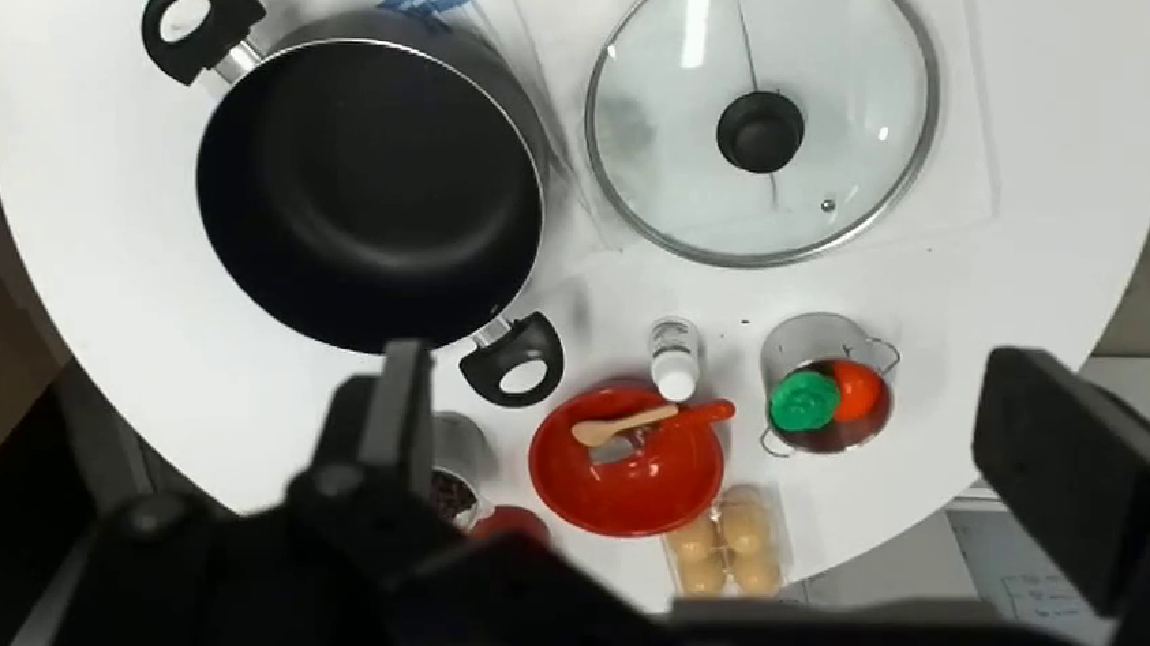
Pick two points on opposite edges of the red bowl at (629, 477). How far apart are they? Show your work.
Actual span ~ 16.4 cm
Edges: (528, 461), (722, 461)
Apparent span = 722 - 528 = 194 px
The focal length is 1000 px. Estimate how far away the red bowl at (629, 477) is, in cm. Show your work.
Distance = focal length * actual span / apparent span = 1000 * 16.4 / 194 = 84.5 cm
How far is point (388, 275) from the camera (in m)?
0.816
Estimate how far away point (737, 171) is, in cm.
75.4
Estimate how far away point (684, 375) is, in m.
0.775
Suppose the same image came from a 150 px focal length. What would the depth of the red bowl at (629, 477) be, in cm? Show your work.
Distance = focal length * actual span / apparent span = 150 * 16.4 / 194 = 12.7 cm
